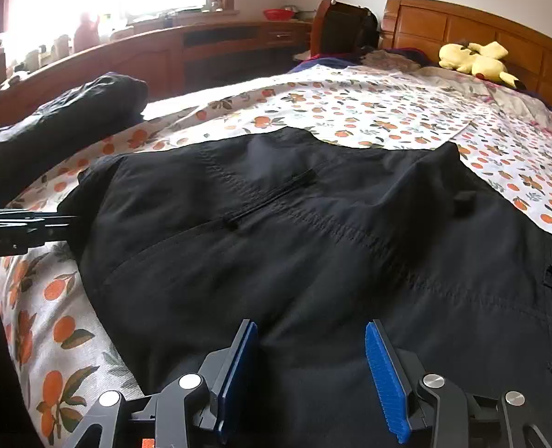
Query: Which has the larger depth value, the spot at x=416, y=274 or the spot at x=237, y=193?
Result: The spot at x=237, y=193
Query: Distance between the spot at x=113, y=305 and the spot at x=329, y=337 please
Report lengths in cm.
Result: Approximately 12.0 cm
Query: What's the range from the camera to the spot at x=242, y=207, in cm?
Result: Approximately 19.3 cm
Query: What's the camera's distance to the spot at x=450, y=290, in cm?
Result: Approximately 13.2 cm
